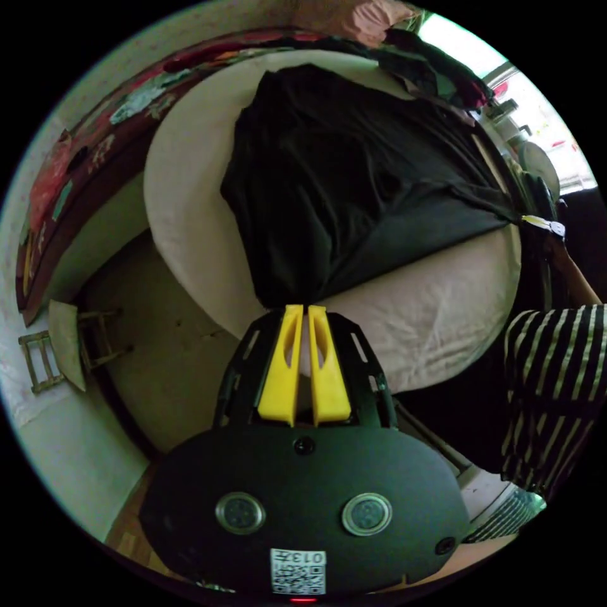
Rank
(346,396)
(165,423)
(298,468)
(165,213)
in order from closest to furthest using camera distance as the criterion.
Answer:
(298,468) < (346,396) < (165,213) < (165,423)

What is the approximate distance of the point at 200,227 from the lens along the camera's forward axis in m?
0.184

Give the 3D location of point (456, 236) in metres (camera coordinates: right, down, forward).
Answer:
(0.263, -0.124, 0.229)

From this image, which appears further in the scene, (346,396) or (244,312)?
(244,312)

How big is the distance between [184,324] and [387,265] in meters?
1.089

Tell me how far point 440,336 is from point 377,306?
0.130 metres

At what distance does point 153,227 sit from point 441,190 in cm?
45.8

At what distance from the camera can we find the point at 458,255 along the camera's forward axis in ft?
0.767

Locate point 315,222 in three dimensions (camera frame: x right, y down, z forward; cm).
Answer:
(1.0, -9.2, 18.0)

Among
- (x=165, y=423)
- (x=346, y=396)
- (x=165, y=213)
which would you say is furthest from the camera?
(x=165, y=423)

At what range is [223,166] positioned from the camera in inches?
7.15

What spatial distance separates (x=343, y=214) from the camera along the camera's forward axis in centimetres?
19.7

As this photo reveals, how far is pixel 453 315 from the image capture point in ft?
0.774

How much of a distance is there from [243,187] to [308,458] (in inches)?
9.46

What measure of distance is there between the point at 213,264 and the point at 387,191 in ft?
0.815

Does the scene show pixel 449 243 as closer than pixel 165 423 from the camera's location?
Yes

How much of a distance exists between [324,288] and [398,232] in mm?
132

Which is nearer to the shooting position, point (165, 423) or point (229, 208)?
point (229, 208)

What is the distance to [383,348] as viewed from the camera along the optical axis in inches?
8.74

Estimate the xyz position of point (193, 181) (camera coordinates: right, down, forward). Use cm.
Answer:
(-15.4, -17.3, 17.8)

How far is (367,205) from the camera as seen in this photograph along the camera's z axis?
0.201 metres

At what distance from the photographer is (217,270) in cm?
19.0

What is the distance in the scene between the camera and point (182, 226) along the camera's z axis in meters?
0.181
